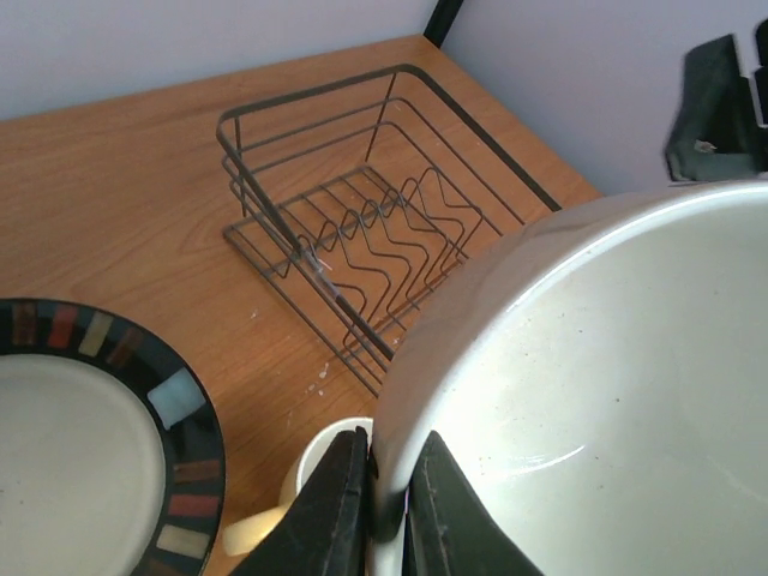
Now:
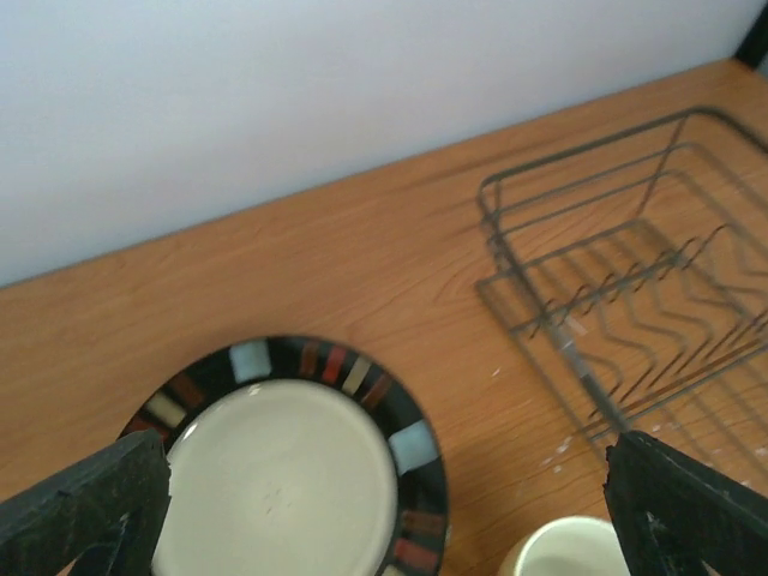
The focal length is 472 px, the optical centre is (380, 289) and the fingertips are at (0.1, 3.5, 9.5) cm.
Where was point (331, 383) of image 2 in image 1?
[61, 349]
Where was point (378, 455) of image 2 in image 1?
[135, 415]
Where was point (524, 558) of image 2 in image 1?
[302, 467]
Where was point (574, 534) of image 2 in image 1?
[341, 430]
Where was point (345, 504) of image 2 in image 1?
[100, 479]
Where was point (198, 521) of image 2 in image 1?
out of view
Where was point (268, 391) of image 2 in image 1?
out of view
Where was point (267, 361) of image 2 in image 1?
out of view
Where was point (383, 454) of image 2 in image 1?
[141, 413]
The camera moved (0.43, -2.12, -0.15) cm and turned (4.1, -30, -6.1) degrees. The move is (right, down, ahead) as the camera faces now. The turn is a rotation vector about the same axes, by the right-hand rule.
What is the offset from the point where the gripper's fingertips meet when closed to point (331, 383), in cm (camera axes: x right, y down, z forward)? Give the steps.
Match in image 1: (61, 349)
Lens distortion: small
Corrected for the turn = (61, 349) rotated by (-4.1, 30, 6.1) degrees = (340, 354)
Parallax in y = 354 − 383 = -29 px
Pixels from centre = 354 − 289 = 65 px
Depth = (focal length × move down − pixels from centre × move ahead) / parallax = (472 × (-2.12) − 65 × (-0.15)) / (-29) = (-1000.64 − (-9.75)) / (-29) = -990.89 / (-29) = 34.2 cm
Right of the camera = (x − centre x) × depth / focal length = (331 − 380) × 34.2 / 472 = -3.6 cm
Down from the camera = (y − centre y) × depth / focal length = (383 − 289) × 34.2 / 472 = 6.8 cm
From the fingertips = (right, down, depth) − fingertips = (-3.6, 6.8, 34.2) − (0.1, 3.5, 9.5) = (-3.7, 3.3, 24.7) cm
Would the fingertips close on that exact spot? no
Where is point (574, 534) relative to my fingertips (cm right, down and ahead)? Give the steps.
Match in image 1: (341, 430)
Lens distortion: too large to triangulate
Depth ≈ 26.7 cm
Right of the camera ≈ 11.1 cm
Down from the camera ≈ 14.1 cm
From the fingertips = (right, down, depth) − fingertips = (11.1, 14.1, 26.7) − (0.1, 3.5, 9.5) = (11.0, 10.6, 17.2) cm
Would the fingertips close on that exact spot? no
